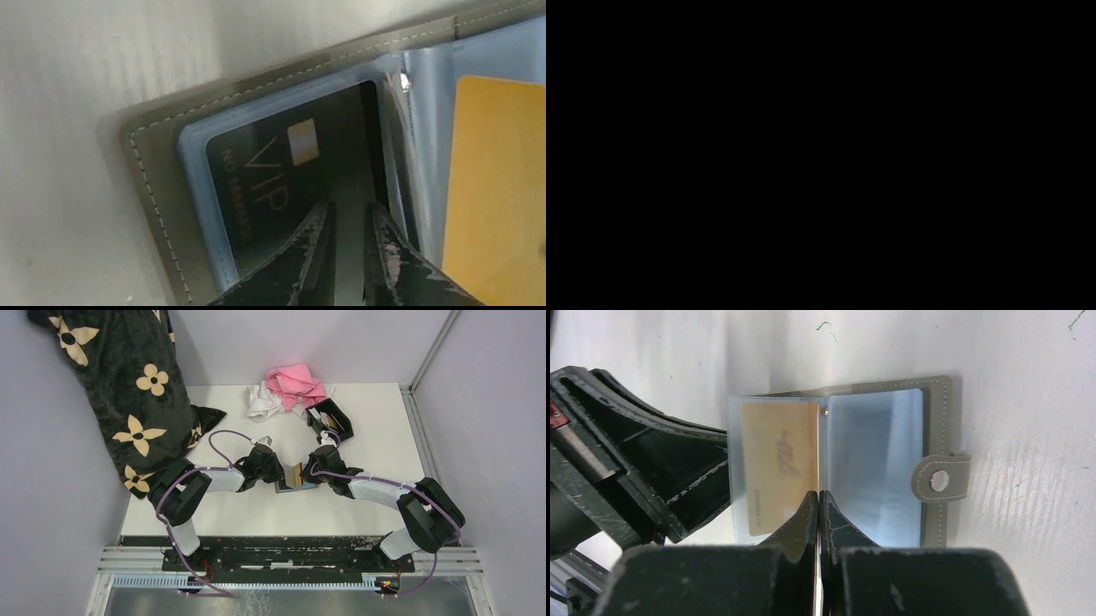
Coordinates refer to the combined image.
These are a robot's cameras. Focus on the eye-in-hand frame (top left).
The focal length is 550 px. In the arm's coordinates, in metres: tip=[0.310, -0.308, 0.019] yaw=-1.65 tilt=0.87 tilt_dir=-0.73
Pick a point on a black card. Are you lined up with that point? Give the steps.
Black card: pixel (265, 182)
Spot straight below the gripper: (325, 203)
Offset right in the image ≈ -0.020 m
Offset up in the image ≈ 0.010 m
Image right, in the arm's axes = (cos(yaw), sin(yaw)) = (cos(-1.65), sin(-1.65)) = (-0.079, -0.997)
Image up, in the arm's axes = (-sin(yaw), cos(yaw)) = (0.997, -0.079)
Move = offset right · image right + offset up · image up = -0.020 · (-0.079, -0.997) + 0.010 · (0.997, -0.079) = (0.012, 0.019) m
New position = tip + move = (0.310, -0.308) + (0.012, 0.019) = (0.322, -0.289) m
Length of the move = √(0.012² + 0.019²) = 0.022 m
Lined up (within 0.02 m)? 0.022 ≥ 0.02, so no
